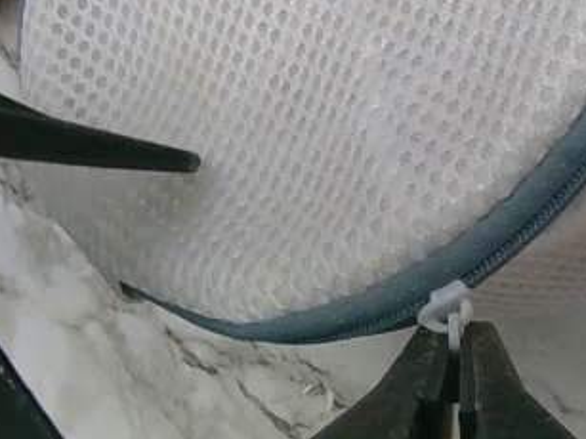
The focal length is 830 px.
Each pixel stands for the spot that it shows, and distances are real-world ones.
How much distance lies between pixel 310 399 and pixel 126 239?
142 millimetres

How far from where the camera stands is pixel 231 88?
0.167 metres

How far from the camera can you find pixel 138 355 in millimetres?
347

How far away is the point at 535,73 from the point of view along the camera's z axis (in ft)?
0.423

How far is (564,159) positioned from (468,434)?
5.2cm

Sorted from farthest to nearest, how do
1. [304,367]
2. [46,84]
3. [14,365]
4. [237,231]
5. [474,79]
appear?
[14,365] → [304,367] → [46,84] → [237,231] → [474,79]

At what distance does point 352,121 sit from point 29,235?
0.270m

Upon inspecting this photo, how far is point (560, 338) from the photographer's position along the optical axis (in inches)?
9.86

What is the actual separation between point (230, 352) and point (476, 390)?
0.743 ft

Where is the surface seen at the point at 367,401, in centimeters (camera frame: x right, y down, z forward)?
(0.9, 2.3, 10.4)

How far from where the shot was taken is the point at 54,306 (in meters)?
0.376

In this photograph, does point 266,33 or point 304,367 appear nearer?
point 266,33

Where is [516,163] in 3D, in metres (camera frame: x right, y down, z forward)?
(0.035, -0.009, 0.128)

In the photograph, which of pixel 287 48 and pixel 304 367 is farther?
pixel 304 367

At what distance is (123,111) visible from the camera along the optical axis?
0.586 feet

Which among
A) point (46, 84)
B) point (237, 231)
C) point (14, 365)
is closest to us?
point (237, 231)

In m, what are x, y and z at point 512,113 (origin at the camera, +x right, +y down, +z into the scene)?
(0.035, -0.017, 0.130)

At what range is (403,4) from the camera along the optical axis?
147mm

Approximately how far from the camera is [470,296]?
13.3 centimetres

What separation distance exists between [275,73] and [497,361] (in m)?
0.074

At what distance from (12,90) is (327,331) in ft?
0.989

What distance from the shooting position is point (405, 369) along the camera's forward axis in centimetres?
11.5

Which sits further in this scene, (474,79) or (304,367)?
(304,367)
